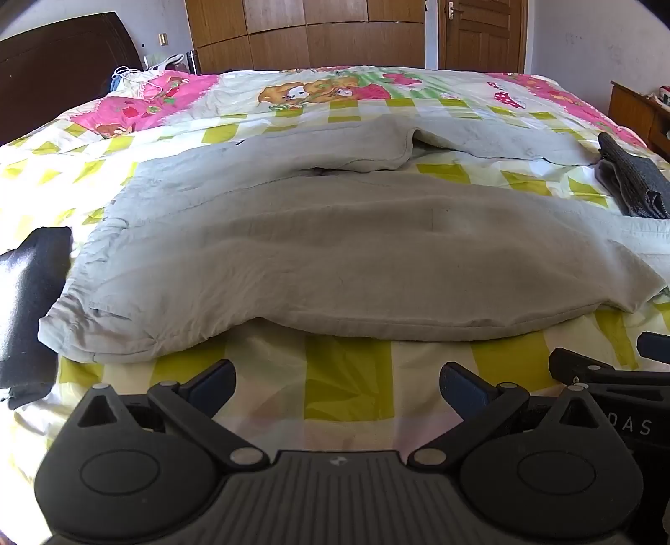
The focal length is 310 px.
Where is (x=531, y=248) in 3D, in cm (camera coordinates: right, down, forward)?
(16.9, -3.7, 23.2)

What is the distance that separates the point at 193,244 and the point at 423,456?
0.829ft

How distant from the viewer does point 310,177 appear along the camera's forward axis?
0.31 metres

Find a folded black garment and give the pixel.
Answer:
(29, 302)

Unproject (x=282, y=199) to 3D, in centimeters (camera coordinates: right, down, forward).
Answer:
(-5.1, -8.6, 28.3)

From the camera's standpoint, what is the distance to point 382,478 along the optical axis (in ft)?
0.18

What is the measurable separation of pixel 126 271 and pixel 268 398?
190mm

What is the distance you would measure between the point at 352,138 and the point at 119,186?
37.7 centimetres

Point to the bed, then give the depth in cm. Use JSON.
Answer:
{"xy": [348, 390], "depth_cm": 16.9}

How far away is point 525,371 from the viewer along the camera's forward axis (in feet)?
0.55

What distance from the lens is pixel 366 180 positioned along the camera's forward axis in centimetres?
29.7

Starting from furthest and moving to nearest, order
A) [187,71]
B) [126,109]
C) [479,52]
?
[479,52] > [187,71] > [126,109]

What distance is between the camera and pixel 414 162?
0.33 meters

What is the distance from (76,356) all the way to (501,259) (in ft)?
1.16

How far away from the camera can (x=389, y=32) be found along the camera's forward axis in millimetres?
1645

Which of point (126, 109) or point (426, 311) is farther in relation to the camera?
point (126, 109)

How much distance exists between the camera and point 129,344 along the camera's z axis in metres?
0.20

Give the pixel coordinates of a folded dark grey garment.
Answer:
(632, 180)

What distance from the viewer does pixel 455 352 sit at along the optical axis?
0.18 meters

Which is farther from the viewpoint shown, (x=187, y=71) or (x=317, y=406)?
(x=187, y=71)
